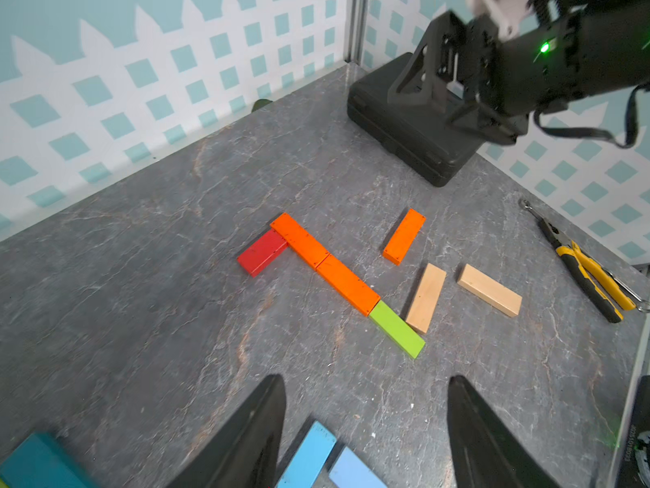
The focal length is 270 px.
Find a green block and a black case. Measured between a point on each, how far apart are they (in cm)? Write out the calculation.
Green block: at (383, 316), depth ≈ 34.8 cm
Black case: at (435, 149), depth ≈ 44.2 cm
Gap across the image ≈ 24.4 cm
Depth gap = 44.2 - 34.8 = 9.4 cm
Distance = √(gap across the image² + depth gap²) = √(24.4² + 9.4²) = 26.1 cm
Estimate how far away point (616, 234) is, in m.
0.500
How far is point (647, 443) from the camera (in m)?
0.320
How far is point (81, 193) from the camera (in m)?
0.403
